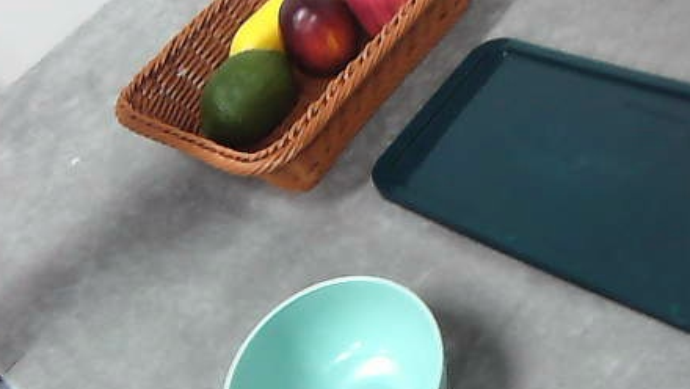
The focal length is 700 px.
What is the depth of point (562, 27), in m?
0.547
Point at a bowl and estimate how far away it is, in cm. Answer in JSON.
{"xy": [336, 385], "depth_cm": 41.0}
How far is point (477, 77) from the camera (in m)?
0.537
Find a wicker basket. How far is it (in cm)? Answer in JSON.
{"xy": [303, 165], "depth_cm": 49.6}
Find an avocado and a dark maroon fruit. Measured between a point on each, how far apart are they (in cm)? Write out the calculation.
Avocado: pixel (250, 94), depth ≈ 51.8 cm
Dark maroon fruit: pixel (317, 27), depth ≈ 53.6 cm
Offset in the image plane ≈ 7.2 cm
Depth offset = 53.6 - 51.8 = 1.8 cm
Straight-line distance = sqrt(offset in the image plane^2 + depth offset^2) = sqrt(7.2^2 + 1.8^2) = 7.4 cm
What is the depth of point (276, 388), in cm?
39.4
